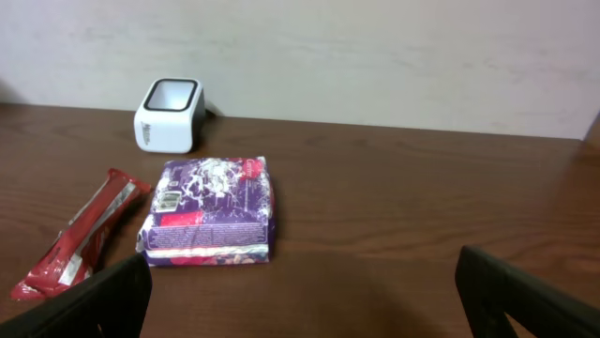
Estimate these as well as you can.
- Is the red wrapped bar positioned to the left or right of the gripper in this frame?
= left
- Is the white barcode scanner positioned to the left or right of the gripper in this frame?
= left
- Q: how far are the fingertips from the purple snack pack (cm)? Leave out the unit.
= 20.3
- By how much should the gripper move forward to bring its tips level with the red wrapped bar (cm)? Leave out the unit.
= 14.6
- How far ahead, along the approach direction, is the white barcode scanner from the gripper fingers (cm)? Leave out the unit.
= 37.1
